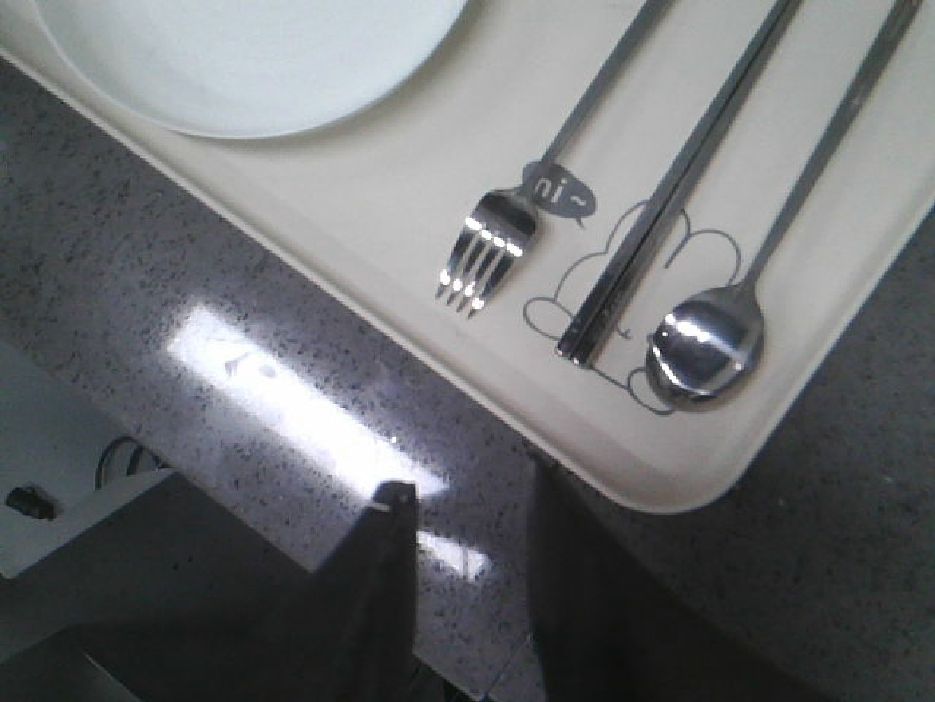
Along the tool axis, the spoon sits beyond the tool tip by 14.9 centimeters.
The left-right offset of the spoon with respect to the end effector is 8.5 centimeters to the right.
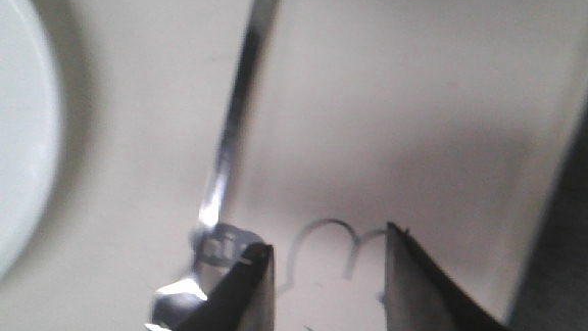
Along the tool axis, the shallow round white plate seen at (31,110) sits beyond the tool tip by 8.9 centimeters.
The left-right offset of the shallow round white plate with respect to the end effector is 11.7 centimeters to the left.
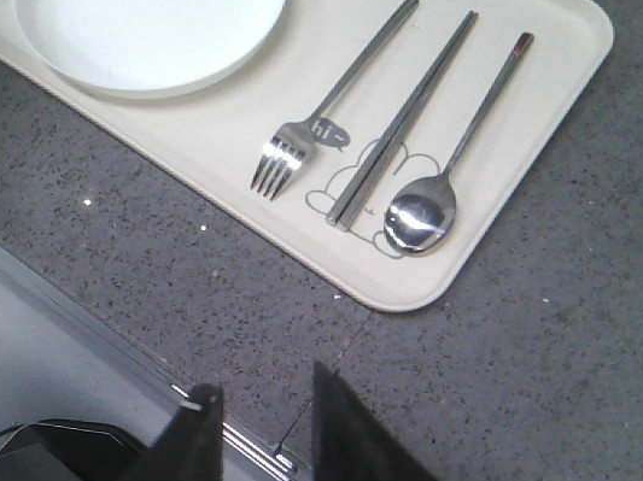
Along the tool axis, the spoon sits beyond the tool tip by 23.6 centimeters.
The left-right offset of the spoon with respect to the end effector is 8.9 centimeters to the right.
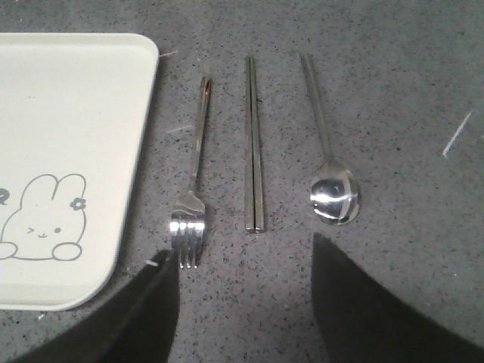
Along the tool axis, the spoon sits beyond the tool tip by 16.5 centimeters.
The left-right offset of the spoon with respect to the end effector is 6.9 centimeters to the right.
